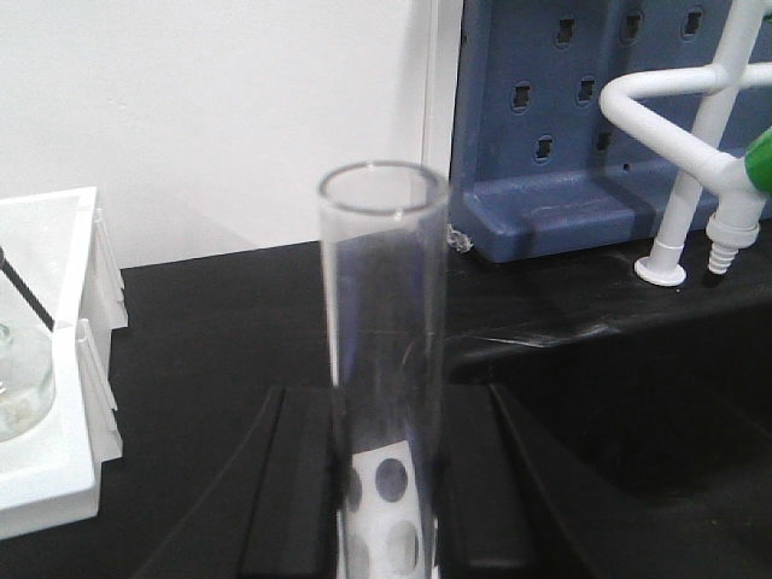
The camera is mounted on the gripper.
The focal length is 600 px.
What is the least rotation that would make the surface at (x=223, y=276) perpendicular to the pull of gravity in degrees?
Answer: Approx. 0°.
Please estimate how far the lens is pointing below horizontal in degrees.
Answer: Approx. 36°.
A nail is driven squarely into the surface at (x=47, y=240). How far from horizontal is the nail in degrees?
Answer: Approx. 15°.
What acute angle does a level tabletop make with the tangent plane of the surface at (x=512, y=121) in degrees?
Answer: Approx. 89°.
